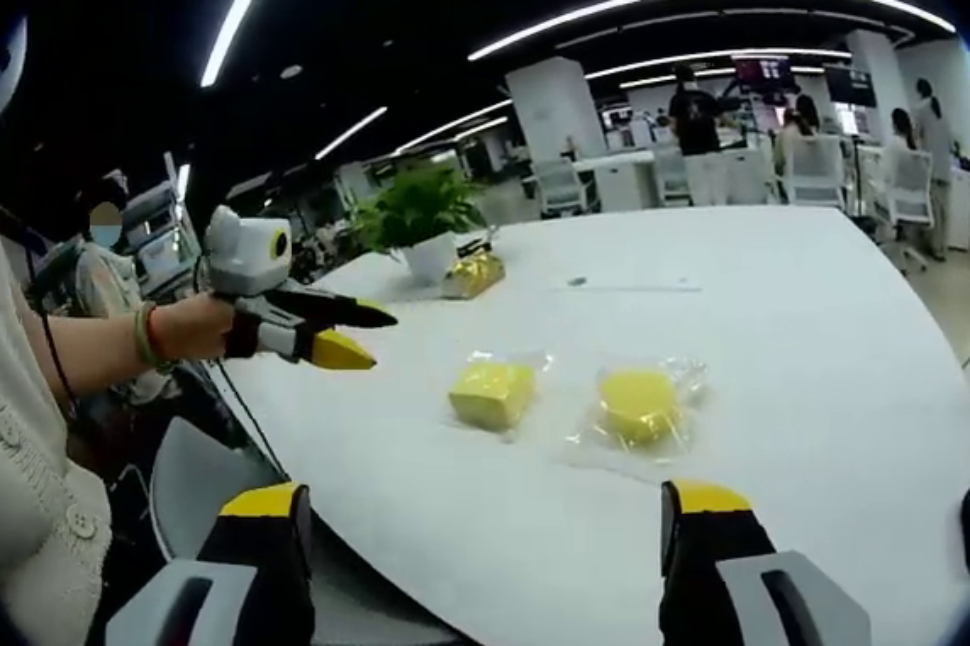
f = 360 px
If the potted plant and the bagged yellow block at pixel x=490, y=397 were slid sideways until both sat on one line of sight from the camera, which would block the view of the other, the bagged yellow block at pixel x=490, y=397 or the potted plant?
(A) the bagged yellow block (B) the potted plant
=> (A) the bagged yellow block
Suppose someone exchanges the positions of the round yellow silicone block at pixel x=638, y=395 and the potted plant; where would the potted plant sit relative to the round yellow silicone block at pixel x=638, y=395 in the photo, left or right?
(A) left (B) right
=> (B) right
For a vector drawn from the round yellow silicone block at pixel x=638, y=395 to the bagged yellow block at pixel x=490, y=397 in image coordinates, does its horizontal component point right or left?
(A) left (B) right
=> (A) left
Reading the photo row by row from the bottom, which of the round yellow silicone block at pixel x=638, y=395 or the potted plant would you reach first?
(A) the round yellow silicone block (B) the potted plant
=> (A) the round yellow silicone block
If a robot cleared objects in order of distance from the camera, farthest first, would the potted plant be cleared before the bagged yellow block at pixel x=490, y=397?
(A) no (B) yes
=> (B) yes
